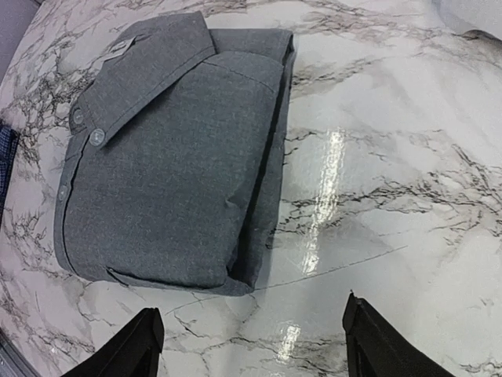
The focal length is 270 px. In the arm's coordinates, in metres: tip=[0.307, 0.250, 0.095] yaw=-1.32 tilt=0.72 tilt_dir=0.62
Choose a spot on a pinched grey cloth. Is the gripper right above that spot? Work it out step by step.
Pinched grey cloth: pixel (169, 192)
Spot straight below the gripper: (284, 287)
Offset right in the image ≈ -0.061 m
Offset up in the image ≈ 0.062 m
Image right, in the arm's axes = (cos(yaw), sin(yaw)) = (cos(-1.32), sin(-1.32)) = (0.248, -0.969)
Image up, in the arm's axes = (-sin(yaw), cos(yaw)) = (0.969, 0.248)
Move = offset right · image right + offset up · image up = -0.061 · (0.248, -0.969) + 0.062 · (0.969, 0.248) = (0.045, 0.074) m
Goal = tip + move = (0.307, 0.250) + (0.045, 0.074) = (0.352, 0.324) m
Length of the move = √(0.045² + 0.074²) = 0.087 m
Lined up (within 0.02 m)? 0.087 ≥ 0.02, so no
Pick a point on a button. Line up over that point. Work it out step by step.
Button: pixel (96, 139)
Spot straight below the gripper: (284, 287)
Offset right in the image ≈ -0.107 m
Offset up in the image ≈ 0.095 m
Image right, in the arm's axes = (cos(yaw), sin(yaw)) = (cos(-1.32), sin(-1.32)) = (0.248, -0.969)
Image up, in the arm's axes = (-sin(yaw), cos(yaw)) = (0.969, 0.248)
Move = offset right · image right + offset up · image up = -0.107 · (0.248, -0.969) + 0.095 · (0.969, 0.248) = (0.066, 0.127) m
Goal = tip + move = (0.307, 0.250) + (0.066, 0.127) = (0.373, 0.377) m
Length of the move = √(0.066² + 0.127²) = 0.143 m
Lined up already (within 0.02 m)? 0.143 ≥ 0.02, so no
